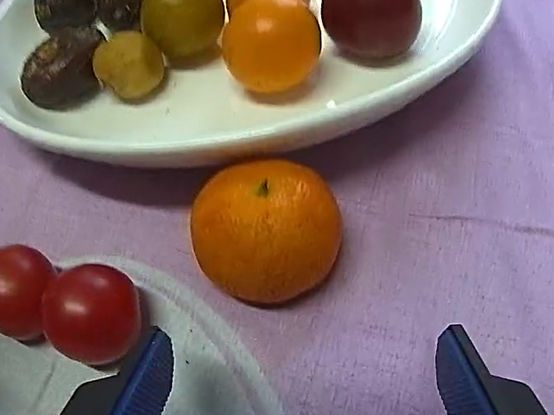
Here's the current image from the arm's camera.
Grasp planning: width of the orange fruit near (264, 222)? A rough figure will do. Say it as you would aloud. forty-three millimetres
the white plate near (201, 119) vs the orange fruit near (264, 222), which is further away the white plate
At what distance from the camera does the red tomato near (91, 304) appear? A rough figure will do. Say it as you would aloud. one hundred twenty-nine millimetres
